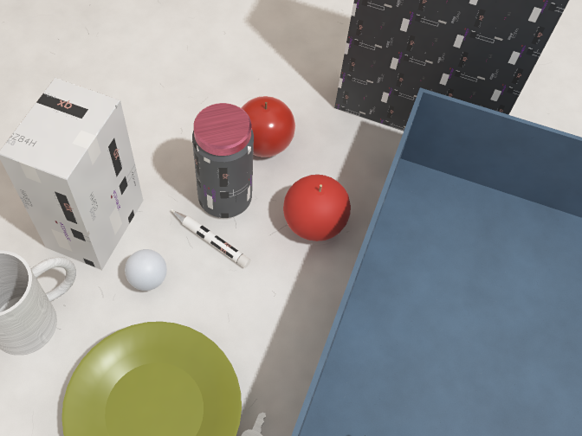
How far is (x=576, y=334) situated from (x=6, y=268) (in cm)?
56.9

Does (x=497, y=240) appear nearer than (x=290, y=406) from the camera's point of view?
No

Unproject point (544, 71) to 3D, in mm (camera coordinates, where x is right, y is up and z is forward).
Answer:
(324, 188, 904)

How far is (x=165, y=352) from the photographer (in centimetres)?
67.2

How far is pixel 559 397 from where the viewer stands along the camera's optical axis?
682mm

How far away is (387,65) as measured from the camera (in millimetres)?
762

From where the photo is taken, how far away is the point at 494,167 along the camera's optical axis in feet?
2.532

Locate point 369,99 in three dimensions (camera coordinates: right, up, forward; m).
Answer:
(0.092, 0.139, 0.817)

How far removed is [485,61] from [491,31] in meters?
0.039

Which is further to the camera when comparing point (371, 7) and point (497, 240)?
point (497, 240)

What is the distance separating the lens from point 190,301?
0.710 m

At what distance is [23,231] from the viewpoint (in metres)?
0.739

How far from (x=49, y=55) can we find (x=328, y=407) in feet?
1.839

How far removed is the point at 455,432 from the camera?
658 millimetres

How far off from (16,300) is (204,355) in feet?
0.674

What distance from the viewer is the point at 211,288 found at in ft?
2.360
